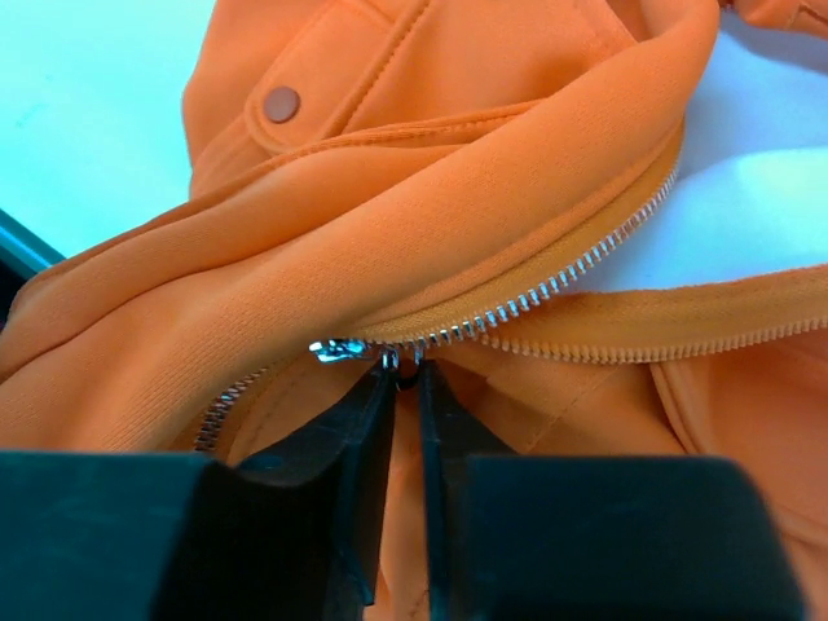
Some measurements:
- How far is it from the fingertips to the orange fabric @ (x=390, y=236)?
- 2.1 inches
